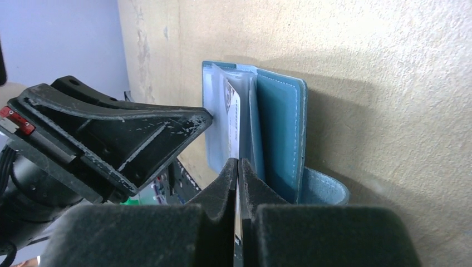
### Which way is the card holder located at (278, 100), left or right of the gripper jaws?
right

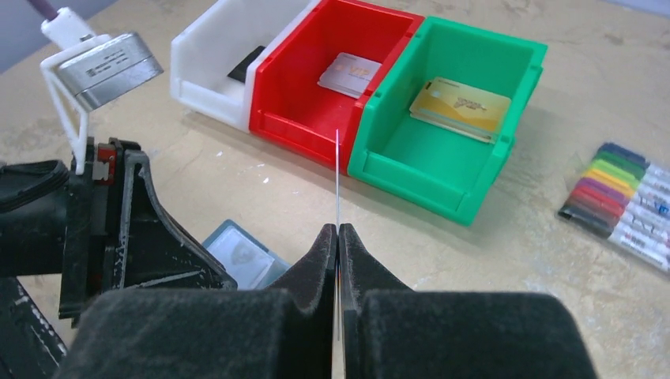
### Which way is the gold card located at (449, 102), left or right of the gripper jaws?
right

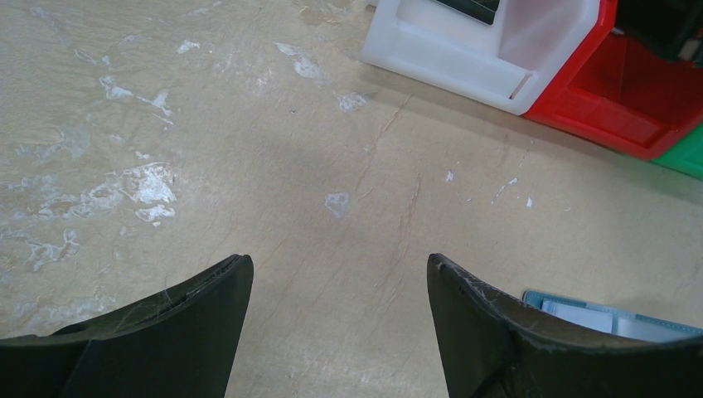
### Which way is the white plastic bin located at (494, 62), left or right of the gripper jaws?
right

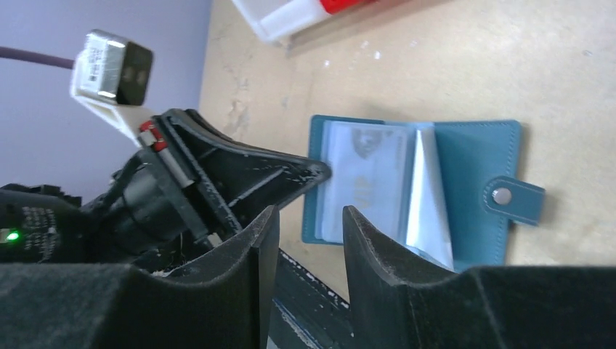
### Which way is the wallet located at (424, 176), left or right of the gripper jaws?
right

